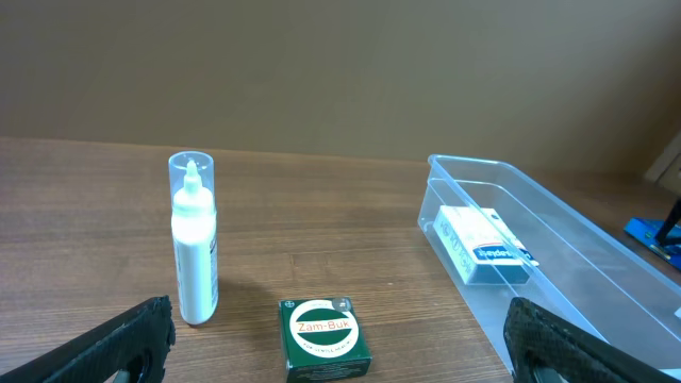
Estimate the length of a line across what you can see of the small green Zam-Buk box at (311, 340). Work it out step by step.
Actual size ≈ 6.5 cm
Edges: (281, 343), (363, 335)
Size in pixels = sqrt((363 - 281)^2 + (343 - 335)^2) = 82 px
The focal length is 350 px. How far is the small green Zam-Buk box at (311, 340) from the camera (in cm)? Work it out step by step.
Depth = focal length * actual size / size in pixels = 350 * 6.5 / 82 = 27.7 cm
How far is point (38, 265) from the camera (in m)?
0.312
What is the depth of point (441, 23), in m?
0.562
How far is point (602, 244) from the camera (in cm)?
34.3
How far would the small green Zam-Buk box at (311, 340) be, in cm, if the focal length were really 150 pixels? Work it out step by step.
Depth = focal length * actual size / size in pixels = 150 * 6.5 / 82 = 11.9 cm
